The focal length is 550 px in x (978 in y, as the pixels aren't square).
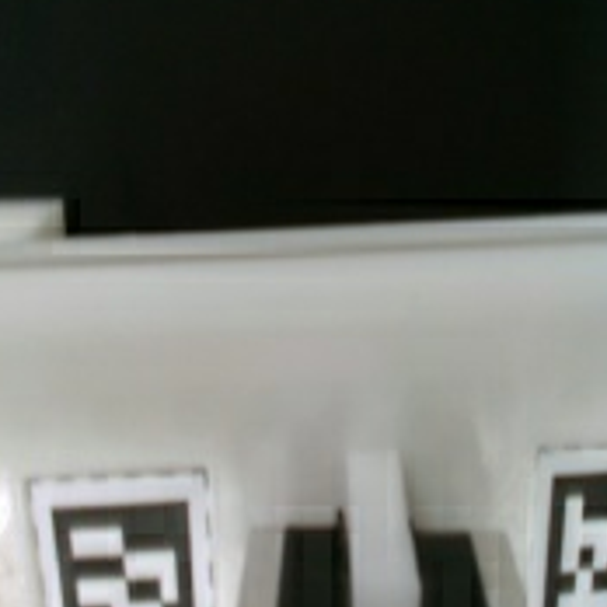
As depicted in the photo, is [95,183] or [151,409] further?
[95,183]

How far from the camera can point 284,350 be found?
0.367 feet

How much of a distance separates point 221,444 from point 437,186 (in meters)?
0.07

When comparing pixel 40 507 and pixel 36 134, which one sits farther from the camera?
pixel 36 134

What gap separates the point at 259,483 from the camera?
0.12 m

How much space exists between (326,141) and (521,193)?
54mm

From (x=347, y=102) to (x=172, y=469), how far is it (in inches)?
2.65

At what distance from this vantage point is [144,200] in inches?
5.82

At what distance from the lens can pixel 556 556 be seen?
11.9cm

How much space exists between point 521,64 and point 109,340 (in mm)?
107

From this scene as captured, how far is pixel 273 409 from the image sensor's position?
0.11m

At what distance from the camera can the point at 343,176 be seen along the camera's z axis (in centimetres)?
14.6

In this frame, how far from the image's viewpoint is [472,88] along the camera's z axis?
0.14 m

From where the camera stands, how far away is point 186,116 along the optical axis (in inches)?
5.68

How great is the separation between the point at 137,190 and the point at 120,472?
1.87 inches

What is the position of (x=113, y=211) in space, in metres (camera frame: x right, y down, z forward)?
(-0.050, -0.014, 0.148)

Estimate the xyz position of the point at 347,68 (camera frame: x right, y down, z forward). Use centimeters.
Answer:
(1.1, -3.4, 14.2)

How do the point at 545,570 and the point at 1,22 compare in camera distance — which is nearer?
the point at 545,570

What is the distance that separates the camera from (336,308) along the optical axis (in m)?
0.11

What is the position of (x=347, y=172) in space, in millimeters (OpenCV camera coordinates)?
(12, -20, 146)

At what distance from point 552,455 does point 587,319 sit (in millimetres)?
18
